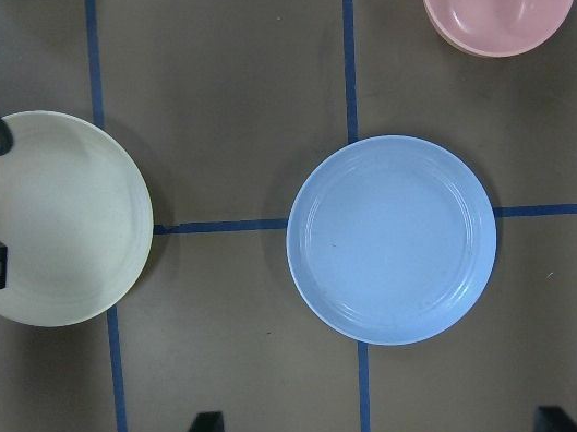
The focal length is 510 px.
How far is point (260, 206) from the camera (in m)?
0.499
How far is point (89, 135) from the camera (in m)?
0.469
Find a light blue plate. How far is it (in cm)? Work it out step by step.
Location: (393, 226)
Opposite edges: (391, 135), (391, 344)
Size in pixels = 344 − 135 = 209 px
Real size ≈ 20.1 cm
Distance from the camera = focal length × real size / size in pixels = 510 × 20.1 / 209 = 49.0 cm
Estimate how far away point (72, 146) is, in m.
0.477
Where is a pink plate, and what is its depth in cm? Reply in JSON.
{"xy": [484, 14], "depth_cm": 48.3}
